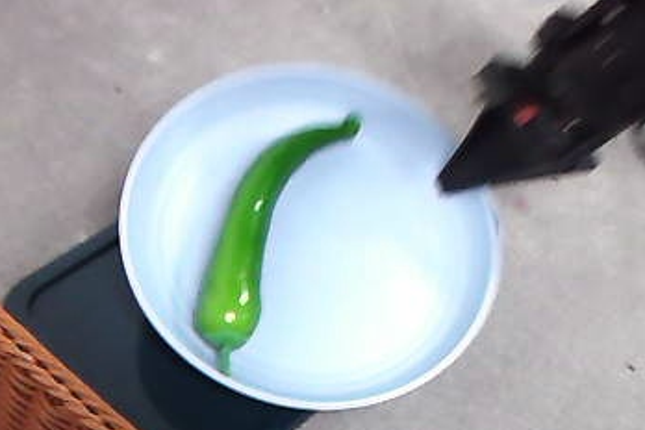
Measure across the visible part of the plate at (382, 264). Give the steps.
Physical span ≈ 20.2 cm
Opposite edges: (121, 237), (497, 237)
Span in pixels = 497 − 121 = 376 px
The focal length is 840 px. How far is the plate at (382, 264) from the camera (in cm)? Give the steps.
Distance = focal length × physical span ÷ span in pixels = 840 × 20.2 ÷ 376 = 45.1 cm
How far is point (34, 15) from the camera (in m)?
0.576
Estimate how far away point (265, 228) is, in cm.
45.9
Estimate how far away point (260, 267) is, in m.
0.451
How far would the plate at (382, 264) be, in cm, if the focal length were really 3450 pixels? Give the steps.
Distance = focal length × physical span ÷ span in pixels = 3450 × 20.2 ÷ 376 = 185.3 cm
